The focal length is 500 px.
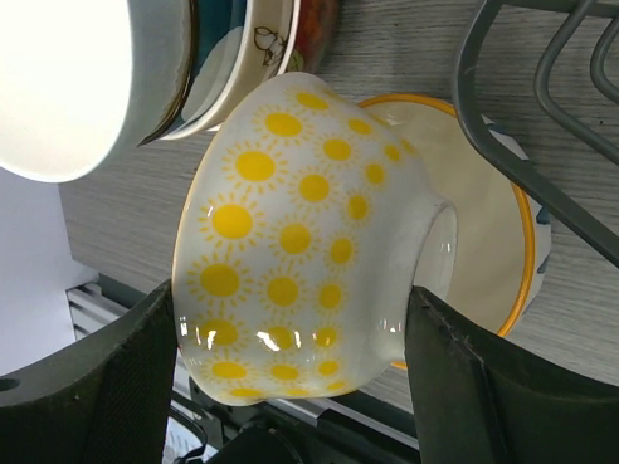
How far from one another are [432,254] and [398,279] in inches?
1.03

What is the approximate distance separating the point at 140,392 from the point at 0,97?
126 millimetres

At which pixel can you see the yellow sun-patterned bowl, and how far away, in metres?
(296, 224), 0.123 metres

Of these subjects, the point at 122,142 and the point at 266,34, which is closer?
the point at 122,142

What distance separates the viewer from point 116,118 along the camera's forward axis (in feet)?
0.47

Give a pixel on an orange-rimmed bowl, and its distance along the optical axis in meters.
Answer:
(485, 248), 0.176 meters

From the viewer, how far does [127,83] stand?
0.14 m

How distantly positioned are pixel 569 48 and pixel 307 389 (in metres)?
0.16

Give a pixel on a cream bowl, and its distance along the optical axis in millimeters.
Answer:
[19, 47], 156 millimeters

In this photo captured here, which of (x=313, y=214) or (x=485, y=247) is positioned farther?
(x=485, y=247)

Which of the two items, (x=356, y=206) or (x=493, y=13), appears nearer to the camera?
(x=493, y=13)

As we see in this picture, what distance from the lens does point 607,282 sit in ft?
0.67

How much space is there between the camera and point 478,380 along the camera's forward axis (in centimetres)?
8.6

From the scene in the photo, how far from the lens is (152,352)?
0.11 metres

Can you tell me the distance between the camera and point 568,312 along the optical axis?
21.9cm

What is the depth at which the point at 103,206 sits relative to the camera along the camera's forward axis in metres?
0.44

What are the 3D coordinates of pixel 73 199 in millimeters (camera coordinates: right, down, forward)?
(-226, -31, 472)

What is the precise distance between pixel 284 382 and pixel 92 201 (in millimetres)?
380

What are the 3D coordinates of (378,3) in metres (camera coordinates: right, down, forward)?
(0.032, -0.107, 0.232)

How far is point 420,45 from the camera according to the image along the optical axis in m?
0.23
